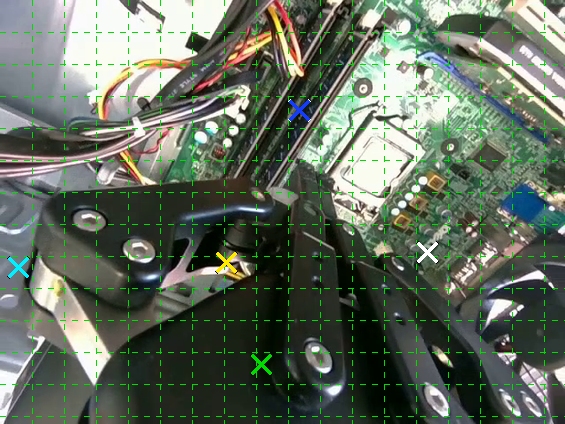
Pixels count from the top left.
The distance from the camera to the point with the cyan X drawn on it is 5.7 in.
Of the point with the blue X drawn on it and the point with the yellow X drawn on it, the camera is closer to the point with the yellow X drawn on it.
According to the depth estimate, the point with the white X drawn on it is 11.1 in from the camera.
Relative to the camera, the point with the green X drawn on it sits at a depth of 2.5 in.
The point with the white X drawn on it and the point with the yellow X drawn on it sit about 8.7 in from each other.
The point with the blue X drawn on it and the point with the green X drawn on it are 6.6 in apart.
